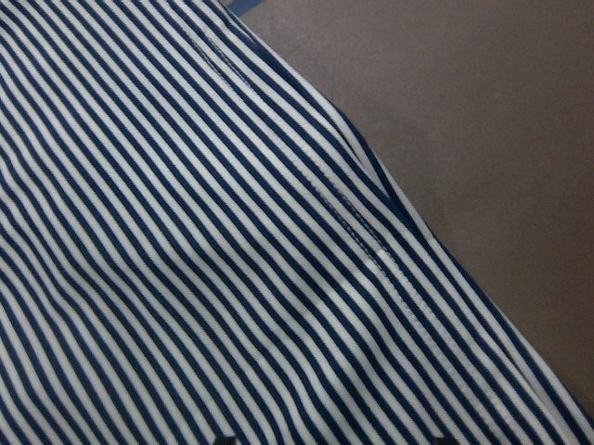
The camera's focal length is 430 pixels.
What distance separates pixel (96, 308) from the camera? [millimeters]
179
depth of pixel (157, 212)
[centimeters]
18
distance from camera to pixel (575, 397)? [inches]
6
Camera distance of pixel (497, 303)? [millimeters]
165
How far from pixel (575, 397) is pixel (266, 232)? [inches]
5
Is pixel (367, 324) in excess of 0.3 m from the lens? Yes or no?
no
